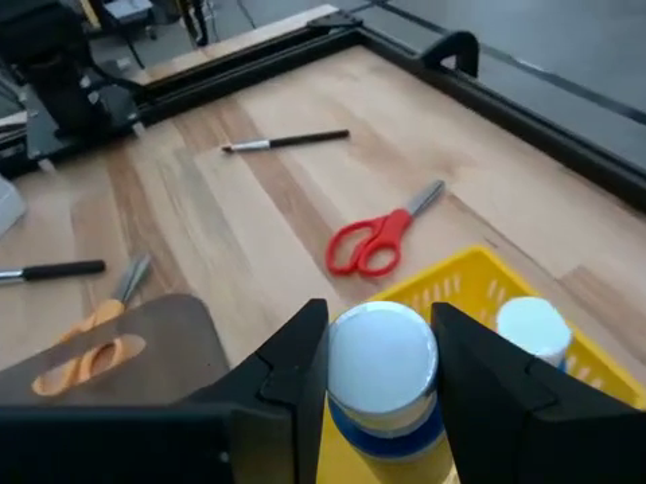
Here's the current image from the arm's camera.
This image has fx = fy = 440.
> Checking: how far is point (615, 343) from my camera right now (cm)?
It's 25 centimetres away.
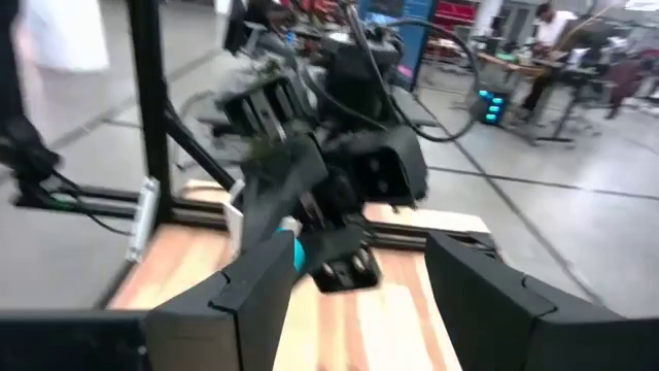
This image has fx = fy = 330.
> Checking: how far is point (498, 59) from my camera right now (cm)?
It's 504 centimetres away.
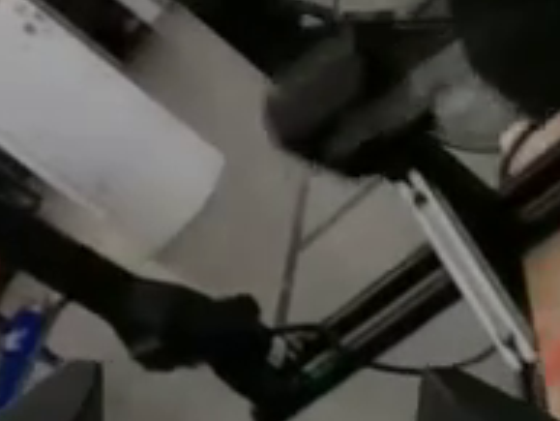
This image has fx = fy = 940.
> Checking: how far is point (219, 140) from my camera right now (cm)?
It's 519 centimetres away.
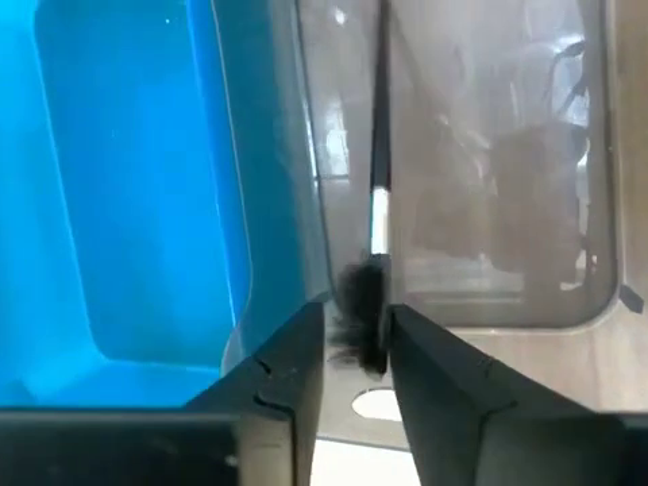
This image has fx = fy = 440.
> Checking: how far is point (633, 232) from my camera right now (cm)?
It's 16 centimetres away.
